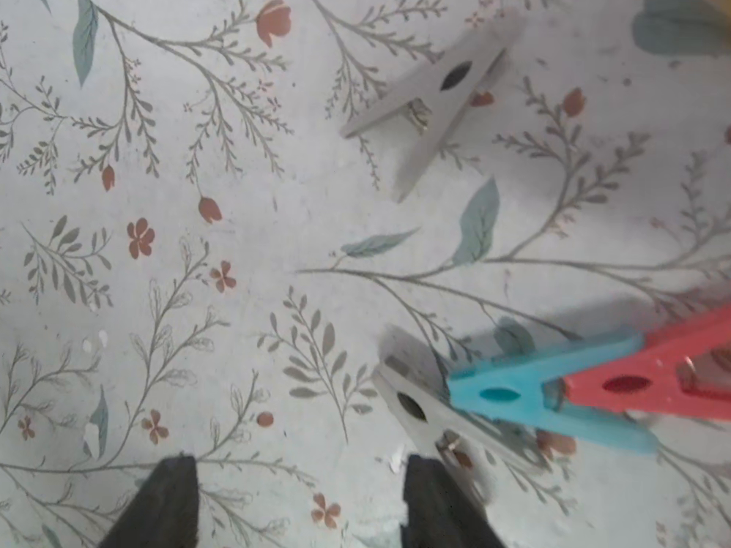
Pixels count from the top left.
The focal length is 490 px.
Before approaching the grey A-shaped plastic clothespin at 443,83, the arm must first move 4.6 cm right and 5.1 cm up.
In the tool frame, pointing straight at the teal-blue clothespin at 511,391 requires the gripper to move down.
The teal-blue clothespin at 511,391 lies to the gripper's right.
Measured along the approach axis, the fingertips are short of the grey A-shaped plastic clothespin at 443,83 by 9.8 cm.
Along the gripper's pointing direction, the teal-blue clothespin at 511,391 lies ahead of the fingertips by 5.0 cm.
